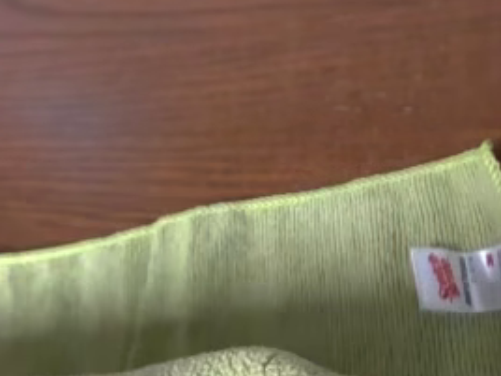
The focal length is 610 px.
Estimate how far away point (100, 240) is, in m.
0.269
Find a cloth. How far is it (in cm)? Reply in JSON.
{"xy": [107, 305], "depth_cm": 25.5}
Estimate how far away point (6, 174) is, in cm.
31.5
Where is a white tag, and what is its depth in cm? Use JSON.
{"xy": [468, 281], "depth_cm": 20.1}
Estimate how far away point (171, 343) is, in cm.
23.6
